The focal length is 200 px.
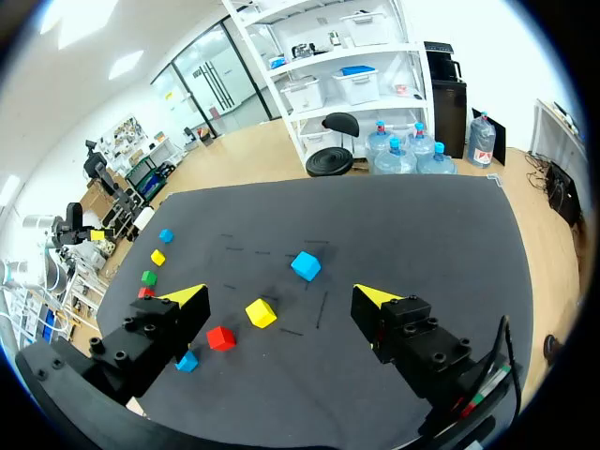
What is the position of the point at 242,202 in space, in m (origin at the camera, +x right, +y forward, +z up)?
(-0.120, 0.521, 0.045)

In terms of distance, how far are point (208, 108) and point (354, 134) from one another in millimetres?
3837

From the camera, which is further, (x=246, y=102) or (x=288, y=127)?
(x=246, y=102)

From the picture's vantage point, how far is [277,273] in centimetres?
33.1

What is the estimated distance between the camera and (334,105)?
4.137 ft

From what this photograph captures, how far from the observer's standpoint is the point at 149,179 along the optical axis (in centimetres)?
335.6

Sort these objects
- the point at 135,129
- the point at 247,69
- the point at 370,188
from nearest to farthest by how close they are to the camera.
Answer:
1. the point at 370,188
2. the point at 247,69
3. the point at 135,129

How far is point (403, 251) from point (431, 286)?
0.07 metres

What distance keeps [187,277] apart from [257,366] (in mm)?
272

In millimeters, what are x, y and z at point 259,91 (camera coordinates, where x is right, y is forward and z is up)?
(-508, 3041, 2314)

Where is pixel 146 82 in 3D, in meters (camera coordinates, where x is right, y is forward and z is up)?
(-3.475, 3.076, 3.363)

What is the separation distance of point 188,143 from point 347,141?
4.28 m

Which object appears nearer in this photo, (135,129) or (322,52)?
(322,52)

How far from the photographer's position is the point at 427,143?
3.083 feet

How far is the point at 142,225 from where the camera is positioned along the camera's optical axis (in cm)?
207.9

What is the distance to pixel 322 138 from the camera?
1.50m

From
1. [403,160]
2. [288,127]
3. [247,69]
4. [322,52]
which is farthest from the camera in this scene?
[247,69]

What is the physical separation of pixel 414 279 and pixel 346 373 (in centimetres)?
15.9

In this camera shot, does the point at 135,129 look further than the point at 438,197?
Yes

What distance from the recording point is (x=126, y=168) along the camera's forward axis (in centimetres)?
316.1

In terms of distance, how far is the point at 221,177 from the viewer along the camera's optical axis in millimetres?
2494

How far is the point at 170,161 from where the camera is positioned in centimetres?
389.9

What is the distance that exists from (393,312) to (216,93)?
4.39 metres
